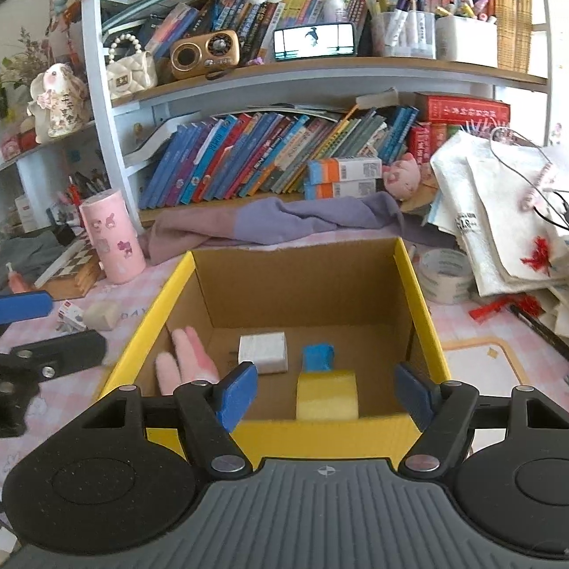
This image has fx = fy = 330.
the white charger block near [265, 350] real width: 2.0 inches.
